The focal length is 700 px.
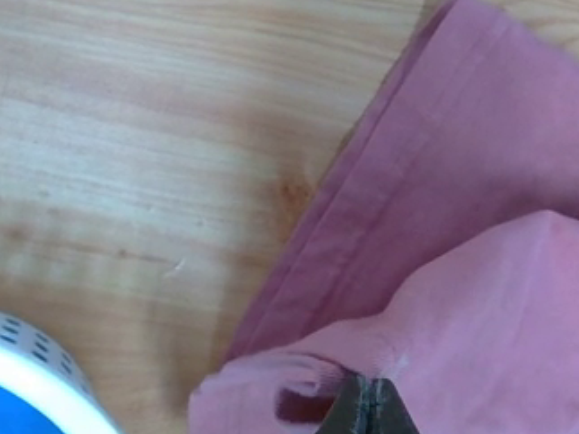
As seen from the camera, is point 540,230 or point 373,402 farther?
point 540,230

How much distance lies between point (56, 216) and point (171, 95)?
6.2 centimetres

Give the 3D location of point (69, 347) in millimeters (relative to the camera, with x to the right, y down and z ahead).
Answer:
(-86, 52, 283)

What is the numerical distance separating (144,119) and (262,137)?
4.4cm

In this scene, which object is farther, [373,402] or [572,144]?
[572,144]

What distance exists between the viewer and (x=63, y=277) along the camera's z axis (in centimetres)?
27.8

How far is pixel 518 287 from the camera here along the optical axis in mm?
267

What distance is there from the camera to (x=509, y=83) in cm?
27.8

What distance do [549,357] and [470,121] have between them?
10.3 cm

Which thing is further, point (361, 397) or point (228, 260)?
point (228, 260)

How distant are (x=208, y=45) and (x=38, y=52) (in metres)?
0.058

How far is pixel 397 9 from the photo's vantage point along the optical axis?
0.897 feet

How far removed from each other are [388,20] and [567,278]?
0.405ft

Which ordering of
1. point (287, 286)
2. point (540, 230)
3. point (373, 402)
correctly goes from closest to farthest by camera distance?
point (373, 402), point (540, 230), point (287, 286)

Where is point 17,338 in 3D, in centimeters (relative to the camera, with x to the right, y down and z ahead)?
(-9.1, 4.1, 24.2)

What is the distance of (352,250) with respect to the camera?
0.287 metres

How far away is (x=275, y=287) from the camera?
0.942 feet

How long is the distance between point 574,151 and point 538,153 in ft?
0.051

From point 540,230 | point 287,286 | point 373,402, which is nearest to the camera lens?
point 373,402

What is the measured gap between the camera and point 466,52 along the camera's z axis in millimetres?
276

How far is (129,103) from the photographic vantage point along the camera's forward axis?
26.9 cm

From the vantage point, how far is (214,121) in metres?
0.273

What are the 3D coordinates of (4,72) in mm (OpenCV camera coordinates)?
(-98, -49, 262)
